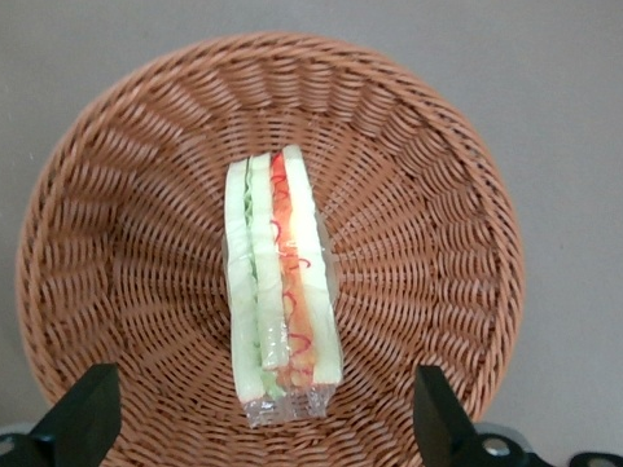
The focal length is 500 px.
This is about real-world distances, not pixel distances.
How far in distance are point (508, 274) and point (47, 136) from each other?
30.3 centimetres

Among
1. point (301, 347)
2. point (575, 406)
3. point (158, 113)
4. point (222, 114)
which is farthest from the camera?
point (575, 406)

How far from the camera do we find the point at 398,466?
313 mm

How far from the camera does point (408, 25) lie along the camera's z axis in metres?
0.332

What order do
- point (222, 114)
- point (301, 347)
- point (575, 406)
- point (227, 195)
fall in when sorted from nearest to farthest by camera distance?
1. point (301, 347)
2. point (227, 195)
3. point (222, 114)
4. point (575, 406)

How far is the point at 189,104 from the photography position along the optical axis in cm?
29.9

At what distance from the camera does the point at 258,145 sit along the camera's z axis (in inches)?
12.72

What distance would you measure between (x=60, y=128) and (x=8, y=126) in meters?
0.033

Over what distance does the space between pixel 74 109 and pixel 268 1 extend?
0.146m

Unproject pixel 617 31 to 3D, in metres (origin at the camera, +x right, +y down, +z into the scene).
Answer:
(0.212, -0.140, 0.342)

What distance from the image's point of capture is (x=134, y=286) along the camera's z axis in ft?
1.077

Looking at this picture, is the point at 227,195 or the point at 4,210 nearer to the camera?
the point at 227,195

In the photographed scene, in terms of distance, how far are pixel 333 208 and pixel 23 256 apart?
18.6 cm

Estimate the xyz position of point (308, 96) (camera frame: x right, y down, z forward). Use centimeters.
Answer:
(-0.2, -8.5, 30.9)

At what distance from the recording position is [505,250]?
11.61 inches

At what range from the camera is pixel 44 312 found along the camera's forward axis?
0.292m

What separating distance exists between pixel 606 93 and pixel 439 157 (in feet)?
0.481

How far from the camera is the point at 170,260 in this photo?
328 millimetres

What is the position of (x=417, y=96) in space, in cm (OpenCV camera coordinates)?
(6.0, -7.8, 28.2)

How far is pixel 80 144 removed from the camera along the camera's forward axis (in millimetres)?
277

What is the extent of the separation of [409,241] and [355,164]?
0.204ft

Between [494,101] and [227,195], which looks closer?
[227,195]

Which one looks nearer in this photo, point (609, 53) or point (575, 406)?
point (609, 53)
